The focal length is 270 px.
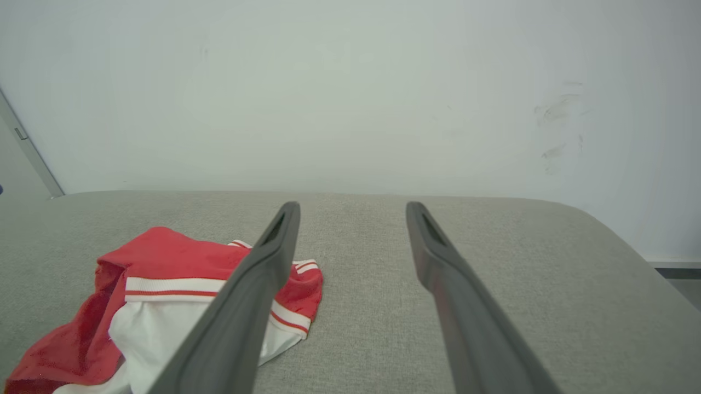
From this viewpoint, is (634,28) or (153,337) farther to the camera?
(634,28)

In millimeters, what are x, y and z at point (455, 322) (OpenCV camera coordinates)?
(26, 32, 65)

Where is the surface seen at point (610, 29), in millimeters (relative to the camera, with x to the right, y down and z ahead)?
(477, -300, 454)

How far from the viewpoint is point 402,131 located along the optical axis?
59.4cm

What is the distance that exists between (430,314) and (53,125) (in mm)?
1067

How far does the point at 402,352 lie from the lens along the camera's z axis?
22.9 centimetres

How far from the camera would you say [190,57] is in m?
0.574

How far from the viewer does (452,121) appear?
0.571 m

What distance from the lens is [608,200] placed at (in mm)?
607

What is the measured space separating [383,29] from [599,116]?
476 mm

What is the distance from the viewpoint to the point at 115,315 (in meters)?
0.185

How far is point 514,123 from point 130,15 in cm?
85.5

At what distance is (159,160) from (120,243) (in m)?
0.422

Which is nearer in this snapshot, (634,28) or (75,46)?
(634,28)

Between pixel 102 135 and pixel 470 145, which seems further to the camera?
pixel 102 135

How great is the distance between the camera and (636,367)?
0.207 meters

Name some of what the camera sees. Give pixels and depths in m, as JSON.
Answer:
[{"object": "garment", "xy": [164, 262], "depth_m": 0.223}]

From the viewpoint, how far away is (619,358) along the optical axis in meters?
0.216
